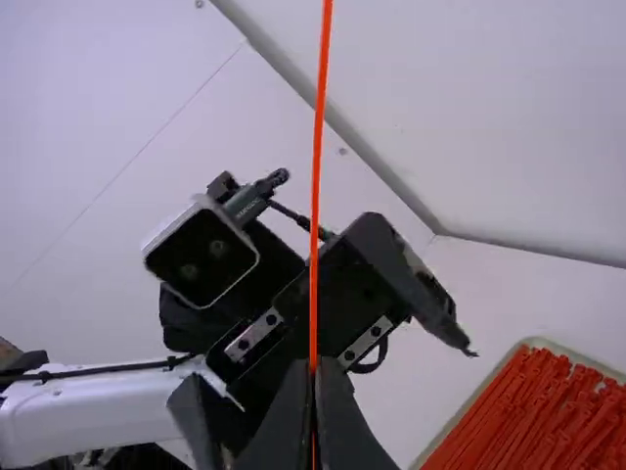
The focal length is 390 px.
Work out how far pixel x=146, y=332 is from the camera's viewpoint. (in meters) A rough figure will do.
0.80 m

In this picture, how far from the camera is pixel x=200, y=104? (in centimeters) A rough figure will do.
78 cm

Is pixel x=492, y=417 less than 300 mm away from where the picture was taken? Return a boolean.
false

